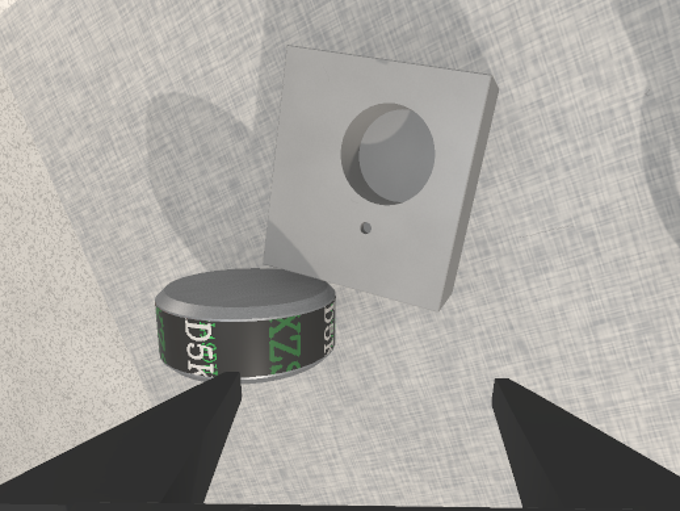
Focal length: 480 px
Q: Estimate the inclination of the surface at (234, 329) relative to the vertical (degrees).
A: 64 deg
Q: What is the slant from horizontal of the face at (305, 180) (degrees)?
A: 0 deg
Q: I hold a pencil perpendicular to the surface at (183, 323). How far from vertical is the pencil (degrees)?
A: 7 deg
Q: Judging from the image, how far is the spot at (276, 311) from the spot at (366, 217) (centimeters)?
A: 6 cm
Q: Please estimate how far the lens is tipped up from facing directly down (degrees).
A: 25 deg
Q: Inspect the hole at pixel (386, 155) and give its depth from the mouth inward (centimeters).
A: 2 cm
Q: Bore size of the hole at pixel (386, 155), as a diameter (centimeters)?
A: 4 cm
